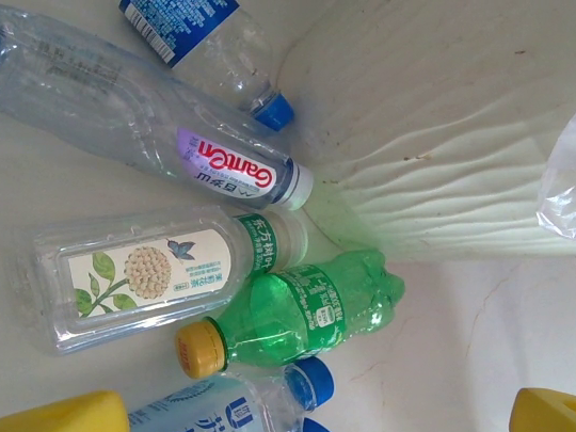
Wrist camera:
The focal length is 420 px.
**Were the wrist camera rolled upside down about its lens axis, would the green bottle at pixel (x=294, y=314) show up to the right or left of the blue Pepsi label at pixel (x=174, y=26)?**
Left.

**Would it be a mistake to describe the blue Pepsi label at pixel (x=174, y=26) as being to the left of the blue cap at pixel (x=275, y=114) in this photo?**
No.

**If a banner gradually covered the image from the top down, which of the blue Pepsi label at pixel (x=174, y=26) or the green bottle at pixel (x=294, y=314) would be hidden first?**
The blue Pepsi label.

**Scanning the photo bottom row first and moving up, which gets encountered later, the green bottle at pixel (x=294, y=314) or the blue cap at pixel (x=275, y=114)?**
The blue cap.

